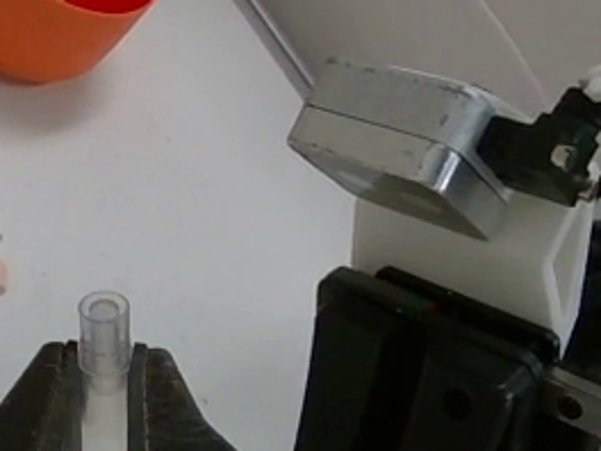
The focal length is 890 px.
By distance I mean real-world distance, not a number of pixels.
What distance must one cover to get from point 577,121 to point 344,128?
0.05 meters

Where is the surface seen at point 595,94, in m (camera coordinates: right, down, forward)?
(0.057, -0.026, 0.189)

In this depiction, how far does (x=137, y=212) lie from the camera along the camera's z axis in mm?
611

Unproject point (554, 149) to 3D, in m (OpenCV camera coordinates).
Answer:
(0.050, -0.015, 0.191)

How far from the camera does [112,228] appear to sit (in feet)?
1.93

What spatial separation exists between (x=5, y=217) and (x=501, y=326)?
1.281ft

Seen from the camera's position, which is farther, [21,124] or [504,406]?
[21,124]

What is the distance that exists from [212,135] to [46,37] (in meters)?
0.19

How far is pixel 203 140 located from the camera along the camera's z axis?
0.70 m

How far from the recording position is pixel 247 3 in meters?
0.84

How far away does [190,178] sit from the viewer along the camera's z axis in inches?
26.08

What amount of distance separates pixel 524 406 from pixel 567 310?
2.5 cm

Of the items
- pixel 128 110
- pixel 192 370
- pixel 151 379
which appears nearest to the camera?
pixel 151 379

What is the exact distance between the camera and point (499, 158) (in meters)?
0.20

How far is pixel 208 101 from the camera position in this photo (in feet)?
2.36

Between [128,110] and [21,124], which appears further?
[128,110]

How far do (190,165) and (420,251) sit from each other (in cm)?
45.7

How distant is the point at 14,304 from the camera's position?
50.9cm

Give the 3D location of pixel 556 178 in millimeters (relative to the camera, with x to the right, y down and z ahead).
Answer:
(51, -9, 193)

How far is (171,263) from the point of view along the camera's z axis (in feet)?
2.01

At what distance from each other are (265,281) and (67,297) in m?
0.17

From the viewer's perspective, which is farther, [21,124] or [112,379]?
[21,124]

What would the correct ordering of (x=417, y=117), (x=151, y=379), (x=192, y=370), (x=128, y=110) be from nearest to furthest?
(x=151, y=379), (x=417, y=117), (x=192, y=370), (x=128, y=110)
